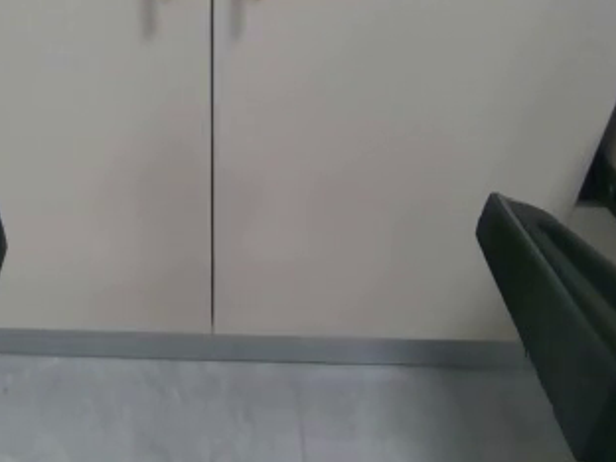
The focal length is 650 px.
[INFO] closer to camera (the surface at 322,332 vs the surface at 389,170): The surface at 389,170.
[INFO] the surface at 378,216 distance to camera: 794 millimeters.
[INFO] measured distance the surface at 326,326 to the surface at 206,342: 195 millimeters.
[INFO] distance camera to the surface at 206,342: 968 millimeters.
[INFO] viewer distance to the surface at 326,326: 905 millimeters.
